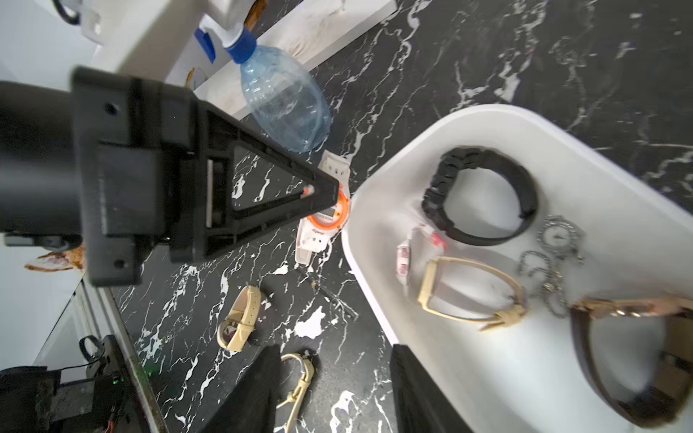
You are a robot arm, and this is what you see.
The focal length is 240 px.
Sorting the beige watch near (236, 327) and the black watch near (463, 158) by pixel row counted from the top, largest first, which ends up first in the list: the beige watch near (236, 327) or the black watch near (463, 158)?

The beige watch.

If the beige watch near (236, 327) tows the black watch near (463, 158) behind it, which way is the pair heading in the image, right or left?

Left.

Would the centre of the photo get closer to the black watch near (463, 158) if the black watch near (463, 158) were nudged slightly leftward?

Yes.

